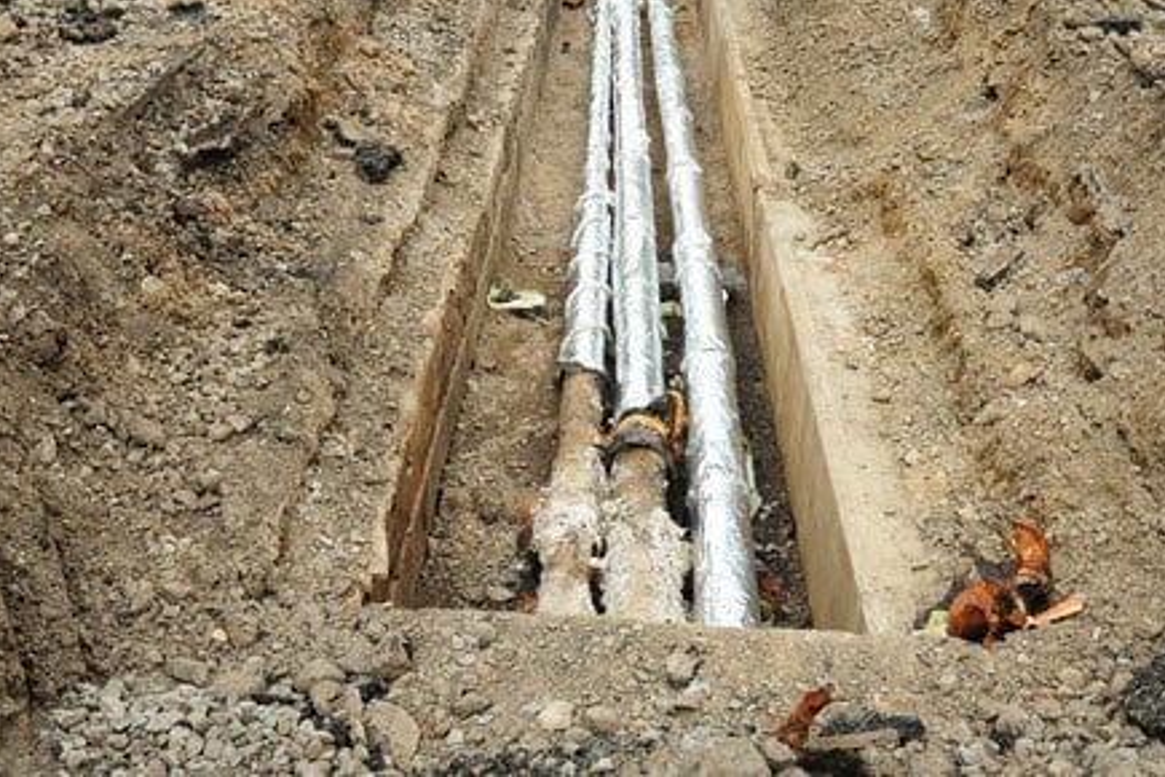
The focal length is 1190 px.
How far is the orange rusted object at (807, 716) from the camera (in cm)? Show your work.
Edge pixels: (831, 684), (789, 748)
Physical size ≈ 28.6 cm
Size in pixels = √((831 − 789)² + (748 − 684)²) = 77 px
Distance from the camera = focal length × physical size ÷ size in pixels = 1190 × 28.6 ÷ 77 = 442.0 cm
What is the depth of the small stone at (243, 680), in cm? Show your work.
Edge pixels: (215, 681), (266, 681)
Physical size ≈ 20.0 cm
Size in pixels = 266 − 215 = 51 px
Distance from the camera = focal length × physical size ÷ size in pixels = 1190 × 20.0 ÷ 51 = 466.7 cm
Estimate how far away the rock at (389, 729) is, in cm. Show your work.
Edge pixels: (391, 702), (392, 764)
Physical size ≈ 23.8 cm
Size in pixels = √((392 − 391)² + (764 − 702)²) = 62 px
Distance from the camera = focal length × physical size ÷ size in pixels = 1190 × 23.8 ÷ 62 = 456.8 cm
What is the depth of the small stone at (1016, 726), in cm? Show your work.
Edge pixels: (993, 738), (1032, 714)
Physical size ≈ 17.7 cm
Size in pixels = √((1032 − 993)² + (738 − 714)²) = 46 px
Distance from the camera = focal length × physical size ÷ size in pixels = 1190 × 17.7 ÷ 46 = 457.9 cm
